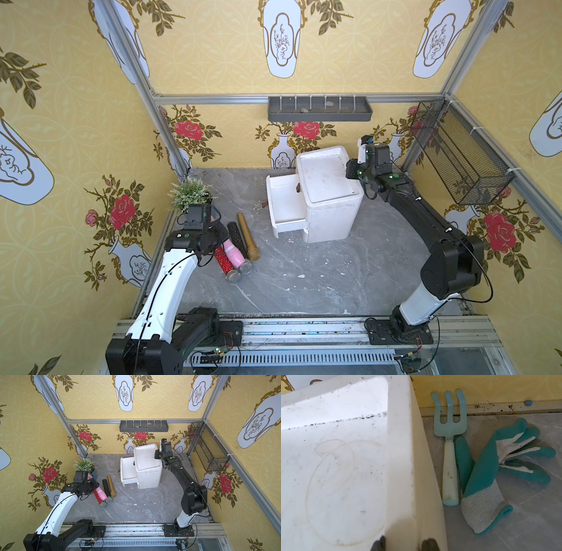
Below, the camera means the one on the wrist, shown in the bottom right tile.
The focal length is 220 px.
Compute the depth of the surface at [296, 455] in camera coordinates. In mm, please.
170
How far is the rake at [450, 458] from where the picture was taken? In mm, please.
380
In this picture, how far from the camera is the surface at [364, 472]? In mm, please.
146
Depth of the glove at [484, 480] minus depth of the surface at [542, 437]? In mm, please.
-53
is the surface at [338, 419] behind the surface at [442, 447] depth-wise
no
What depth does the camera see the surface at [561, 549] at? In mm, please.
333
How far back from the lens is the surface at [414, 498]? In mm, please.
108
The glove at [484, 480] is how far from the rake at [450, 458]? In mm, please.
65
